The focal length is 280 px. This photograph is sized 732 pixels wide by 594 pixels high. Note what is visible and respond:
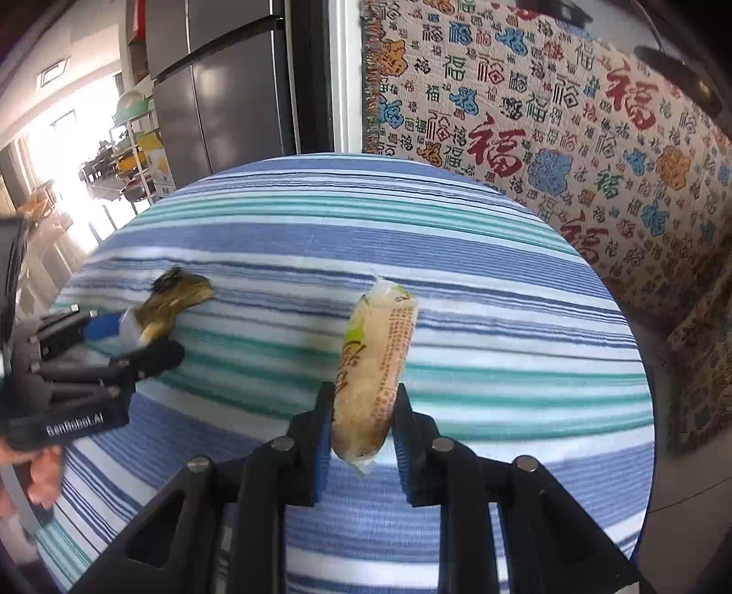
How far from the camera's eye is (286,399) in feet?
0.491

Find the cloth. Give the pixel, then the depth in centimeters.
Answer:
(458, 256), 23.4 centimeters

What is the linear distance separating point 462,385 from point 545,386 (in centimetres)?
6.2

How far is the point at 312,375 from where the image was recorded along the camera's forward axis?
16.0 centimetres

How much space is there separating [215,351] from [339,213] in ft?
0.602

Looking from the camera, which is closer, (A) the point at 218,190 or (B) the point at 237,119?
(A) the point at 218,190

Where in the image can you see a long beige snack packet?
(375,357)

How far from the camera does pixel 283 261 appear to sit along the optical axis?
0.225 m

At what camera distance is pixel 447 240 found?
25.0cm

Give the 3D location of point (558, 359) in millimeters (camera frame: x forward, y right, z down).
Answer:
(166, 143, 31)

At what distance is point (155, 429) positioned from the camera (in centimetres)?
12.9

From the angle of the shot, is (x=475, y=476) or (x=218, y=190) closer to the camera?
(x=475, y=476)

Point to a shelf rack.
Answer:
[135, 150]

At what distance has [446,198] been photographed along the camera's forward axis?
1.009 feet

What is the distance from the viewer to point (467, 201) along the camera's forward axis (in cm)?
30.7

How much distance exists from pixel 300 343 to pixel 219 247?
144 millimetres

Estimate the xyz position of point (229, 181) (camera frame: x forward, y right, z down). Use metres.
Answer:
(0.348, -0.194, -0.199)

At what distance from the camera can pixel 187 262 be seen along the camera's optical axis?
0.745 feet

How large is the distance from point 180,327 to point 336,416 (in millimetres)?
147
